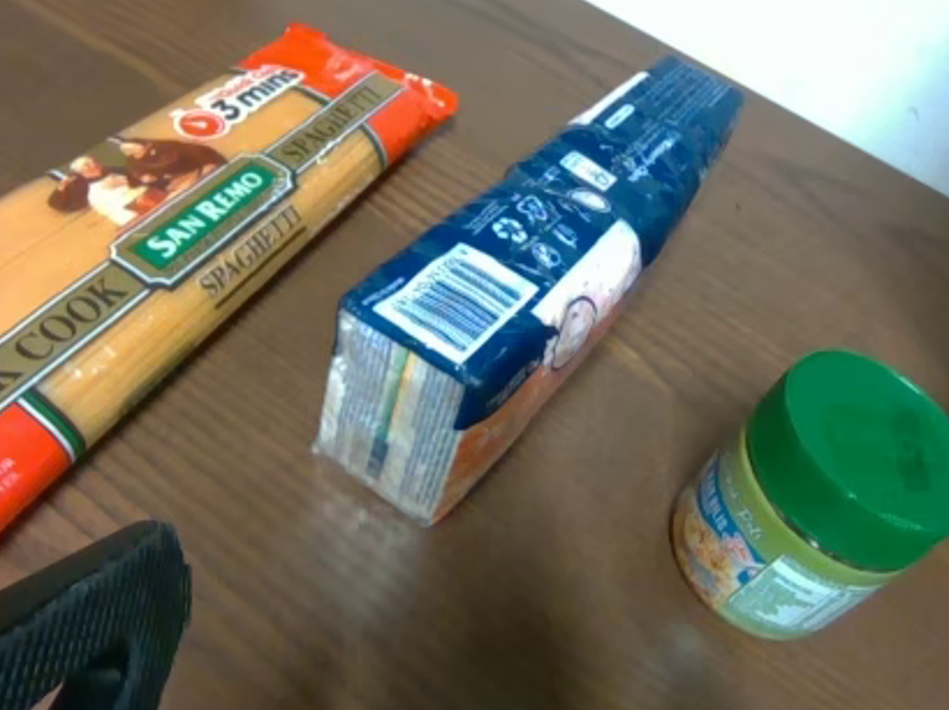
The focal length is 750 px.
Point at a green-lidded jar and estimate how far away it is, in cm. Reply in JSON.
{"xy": [818, 505], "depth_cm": 21.5}
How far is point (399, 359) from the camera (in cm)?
21.0
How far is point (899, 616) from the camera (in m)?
0.288
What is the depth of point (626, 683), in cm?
23.5
